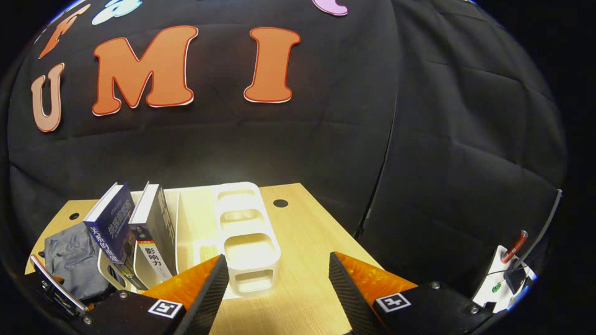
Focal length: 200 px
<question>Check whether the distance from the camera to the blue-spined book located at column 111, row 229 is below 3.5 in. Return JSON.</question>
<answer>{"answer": false}</answer>
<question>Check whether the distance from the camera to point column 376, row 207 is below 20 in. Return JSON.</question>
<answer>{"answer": false}</answer>
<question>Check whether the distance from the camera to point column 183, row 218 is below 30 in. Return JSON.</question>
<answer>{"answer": true}</answer>
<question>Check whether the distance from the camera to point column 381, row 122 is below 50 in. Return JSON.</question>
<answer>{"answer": true}</answer>
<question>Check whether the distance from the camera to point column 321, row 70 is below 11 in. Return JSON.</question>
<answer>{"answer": false}</answer>
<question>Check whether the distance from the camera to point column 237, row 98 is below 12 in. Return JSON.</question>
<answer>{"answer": false}</answer>
